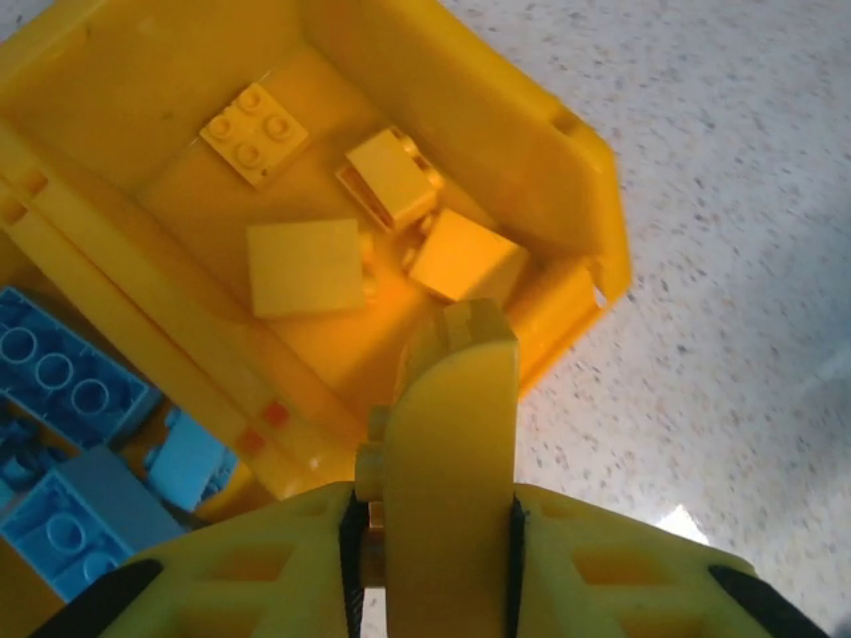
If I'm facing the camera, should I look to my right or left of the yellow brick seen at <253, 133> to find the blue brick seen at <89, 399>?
right
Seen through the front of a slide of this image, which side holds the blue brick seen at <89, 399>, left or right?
left
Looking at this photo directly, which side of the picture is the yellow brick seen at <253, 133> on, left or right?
left
